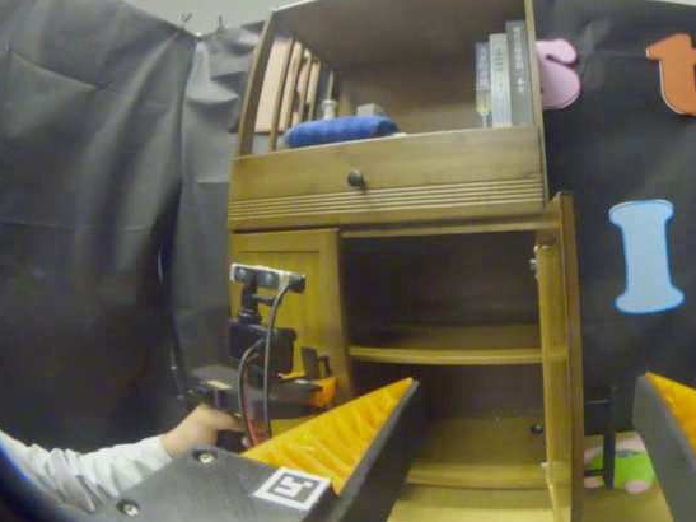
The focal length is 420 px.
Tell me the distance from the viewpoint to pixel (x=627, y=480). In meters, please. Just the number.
0.50
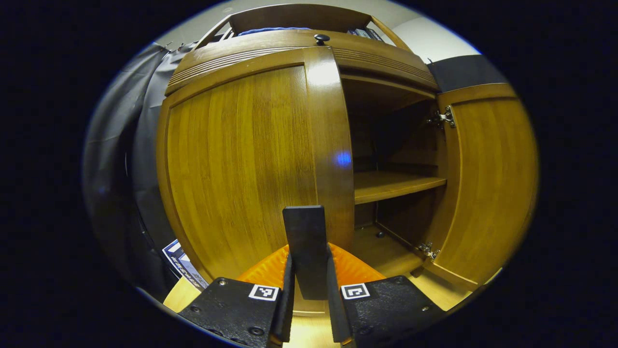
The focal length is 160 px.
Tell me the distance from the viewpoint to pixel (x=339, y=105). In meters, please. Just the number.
0.12
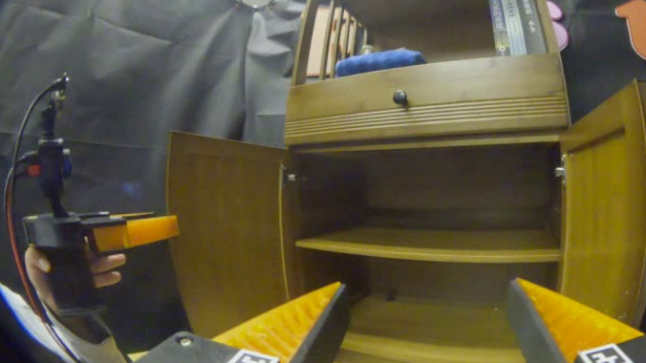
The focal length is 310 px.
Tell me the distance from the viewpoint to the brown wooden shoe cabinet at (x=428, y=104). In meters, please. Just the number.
0.48
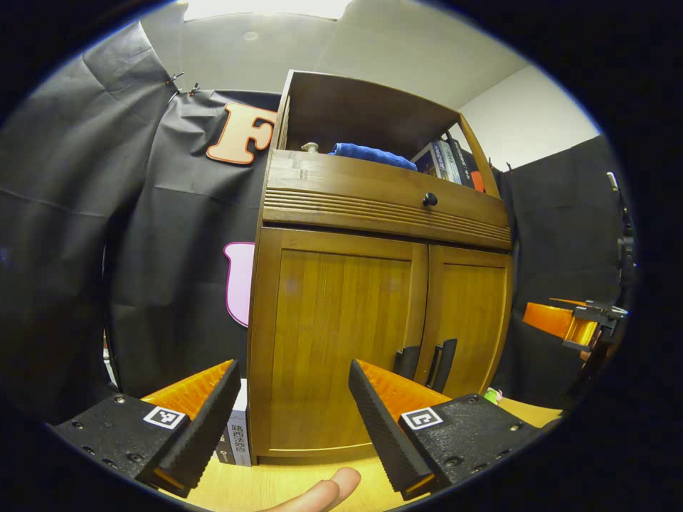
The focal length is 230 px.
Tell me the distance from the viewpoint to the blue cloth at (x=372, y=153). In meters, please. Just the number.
0.39
